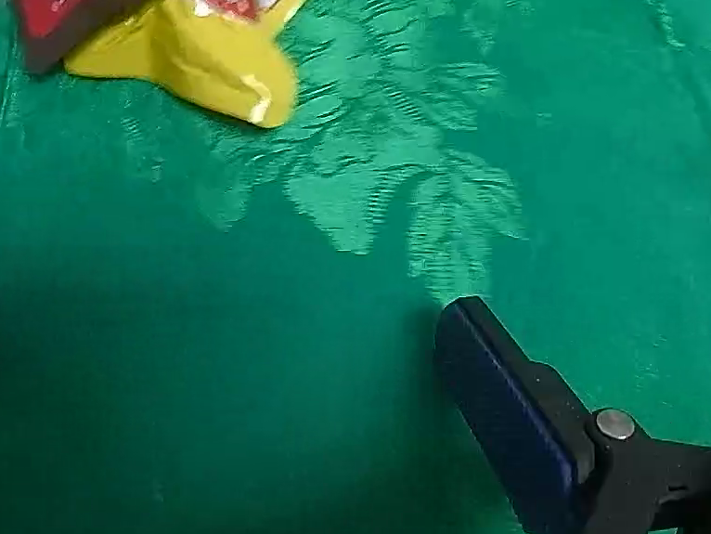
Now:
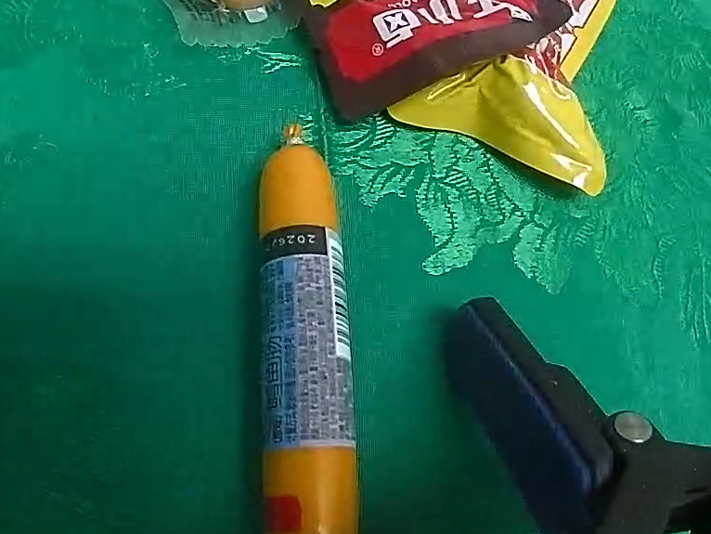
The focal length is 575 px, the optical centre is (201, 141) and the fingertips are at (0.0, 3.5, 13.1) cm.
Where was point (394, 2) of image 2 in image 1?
out of view
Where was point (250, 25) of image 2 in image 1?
out of view
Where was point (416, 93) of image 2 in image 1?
[85, 43]
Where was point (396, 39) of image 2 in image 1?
out of view
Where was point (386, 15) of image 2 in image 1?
out of view
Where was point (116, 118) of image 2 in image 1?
out of view
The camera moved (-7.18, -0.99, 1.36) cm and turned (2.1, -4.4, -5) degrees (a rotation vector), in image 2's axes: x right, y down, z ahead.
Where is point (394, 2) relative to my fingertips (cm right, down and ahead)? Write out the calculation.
Match in image 1: out of view, so can't triangulate
Depth by eye ≈ 14.2 cm
Right of the camera ≈ 5.1 cm
Down from the camera ≈ -3.7 cm
From the fingertips = (right, down, depth) - fingertips = (5.1, -3.7, 14.2) - (0.0, 3.5, 13.1) = (5.1, -7.2, 1.1) cm
Would closing now pinch that exact spot? no
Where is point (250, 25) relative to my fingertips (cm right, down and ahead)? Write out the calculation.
Match in image 1: out of view, so can't triangulate
Depth by eye ≈ 16.6 cm
Right of the camera = (x - centre x) · depth / focal length = (250 - 201) · 16.6 / 575 = 1.4 cm
Down from the camera = (y - centre y) · depth / focal length = (25 - 141) · 16.6 / 575 = -3.3 cm
From the fingertips = (right, down, depth) - fingertips = (1.4, -3.3, 16.6) - (0.0, 3.5, 13.1) = (1.4, -6.8, 3.5) cm
Would closing now pinch that exact spot? no
